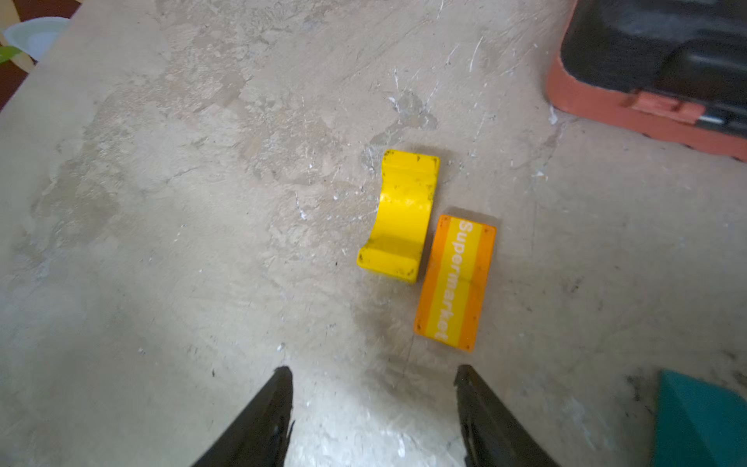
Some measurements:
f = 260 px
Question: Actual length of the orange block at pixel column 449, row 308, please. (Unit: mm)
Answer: 57 mm

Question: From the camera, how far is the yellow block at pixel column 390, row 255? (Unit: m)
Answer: 0.123 m

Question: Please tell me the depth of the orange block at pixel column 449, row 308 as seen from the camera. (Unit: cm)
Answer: 12.6 cm

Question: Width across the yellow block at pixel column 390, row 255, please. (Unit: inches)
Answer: 1.1 in

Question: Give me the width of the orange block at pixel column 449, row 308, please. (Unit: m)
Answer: 0.028 m

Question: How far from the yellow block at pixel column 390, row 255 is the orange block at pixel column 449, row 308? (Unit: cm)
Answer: 3.7 cm

